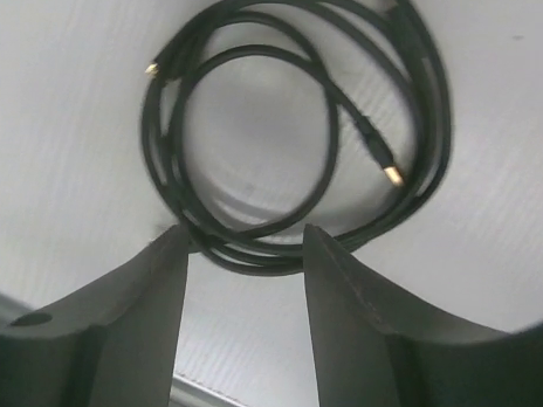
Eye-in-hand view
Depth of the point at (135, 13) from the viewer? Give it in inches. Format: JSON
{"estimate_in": 8.8}
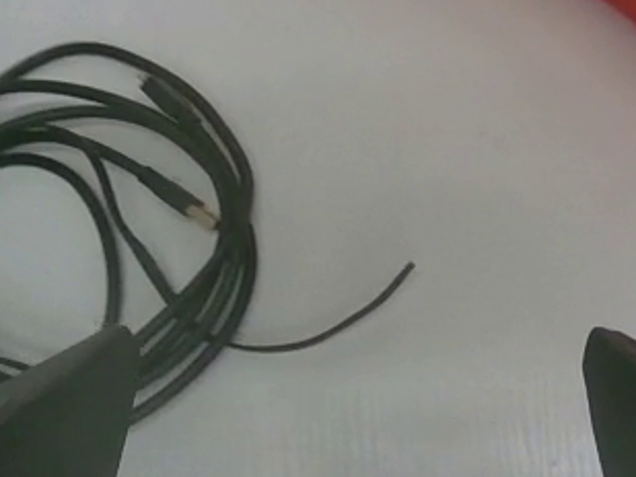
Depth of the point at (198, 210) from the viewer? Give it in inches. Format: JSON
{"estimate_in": 12.8}
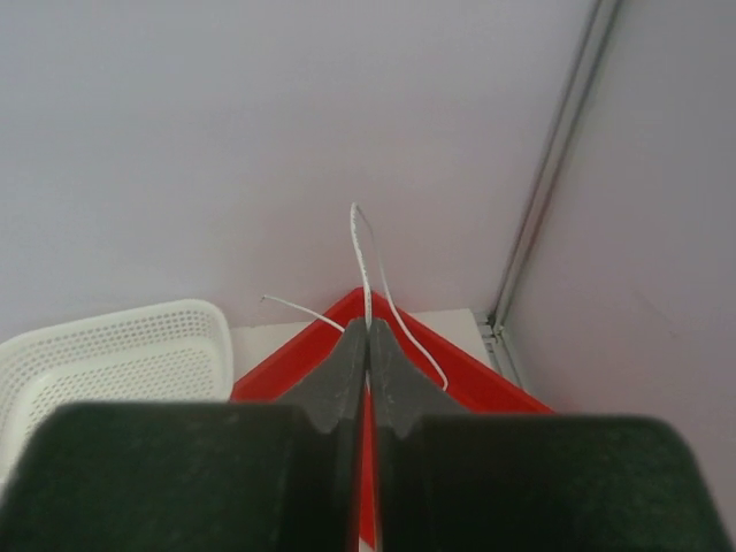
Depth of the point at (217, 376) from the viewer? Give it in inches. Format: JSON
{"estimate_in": 28.6}
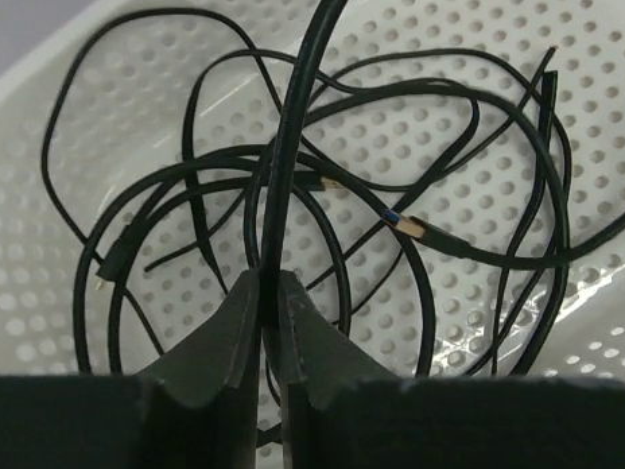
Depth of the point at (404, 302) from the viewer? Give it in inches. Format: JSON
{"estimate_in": 10.1}
